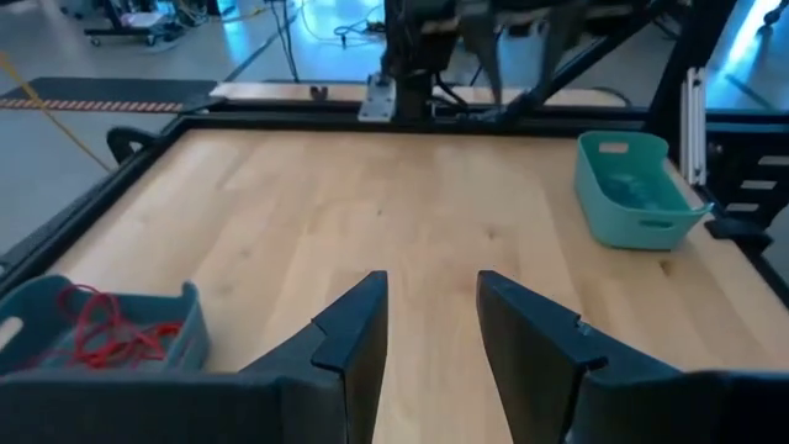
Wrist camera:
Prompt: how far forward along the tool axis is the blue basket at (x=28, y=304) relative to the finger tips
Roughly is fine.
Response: 18 cm

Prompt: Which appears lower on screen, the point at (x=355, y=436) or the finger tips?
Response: the point at (x=355, y=436)

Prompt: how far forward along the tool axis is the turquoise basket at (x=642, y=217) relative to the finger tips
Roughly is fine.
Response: 26 cm

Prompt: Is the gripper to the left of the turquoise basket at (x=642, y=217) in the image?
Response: yep

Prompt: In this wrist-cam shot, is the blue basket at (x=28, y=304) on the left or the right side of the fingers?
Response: left

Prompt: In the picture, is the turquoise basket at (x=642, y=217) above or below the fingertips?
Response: above

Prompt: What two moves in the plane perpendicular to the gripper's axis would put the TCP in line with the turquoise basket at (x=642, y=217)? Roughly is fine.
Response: right: 22 cm and down: 7 cm

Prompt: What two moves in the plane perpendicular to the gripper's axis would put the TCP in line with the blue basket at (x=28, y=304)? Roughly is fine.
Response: left: 31 cm and down: 11 cm

